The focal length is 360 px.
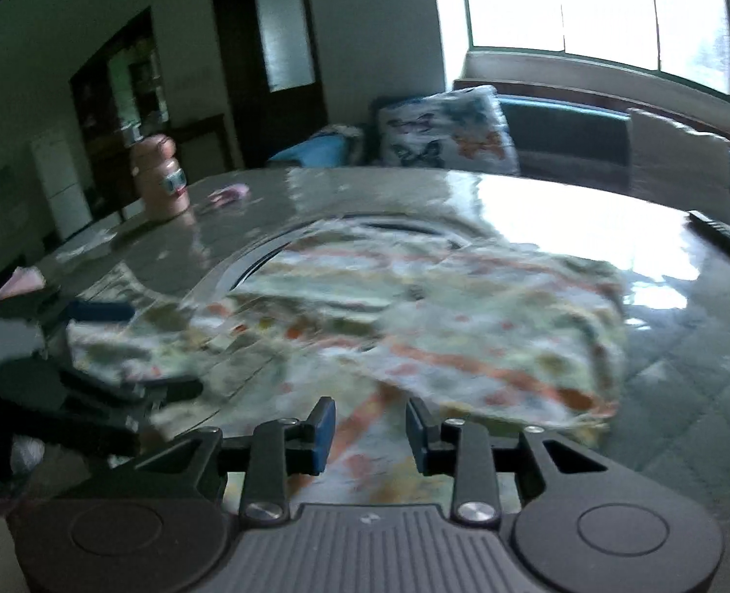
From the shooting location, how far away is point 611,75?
1599mm

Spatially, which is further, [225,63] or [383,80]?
[225,63]

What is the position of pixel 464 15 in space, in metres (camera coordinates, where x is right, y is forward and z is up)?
(0.678, 1.899, 1.989)

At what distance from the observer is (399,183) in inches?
21.15

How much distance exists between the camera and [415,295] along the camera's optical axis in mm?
287

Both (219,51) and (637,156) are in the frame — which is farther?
(219,51)

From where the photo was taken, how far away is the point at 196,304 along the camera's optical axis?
29.3 centimetres

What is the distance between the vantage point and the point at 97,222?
11.350ft

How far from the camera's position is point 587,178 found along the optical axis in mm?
1464

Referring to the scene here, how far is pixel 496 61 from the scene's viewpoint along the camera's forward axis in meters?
1.94

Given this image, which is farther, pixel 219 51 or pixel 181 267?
pixel 219 51

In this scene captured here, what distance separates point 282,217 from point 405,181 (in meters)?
0.20

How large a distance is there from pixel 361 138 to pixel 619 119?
130.5 cm

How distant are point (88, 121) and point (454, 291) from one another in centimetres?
504.7

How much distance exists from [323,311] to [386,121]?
1.63 m

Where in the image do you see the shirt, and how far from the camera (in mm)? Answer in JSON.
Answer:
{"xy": [417, 332], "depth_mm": 249}

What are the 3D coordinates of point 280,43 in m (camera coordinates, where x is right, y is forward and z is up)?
(-0.638, 2.207, 1.932)

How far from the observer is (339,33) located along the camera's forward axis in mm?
1747
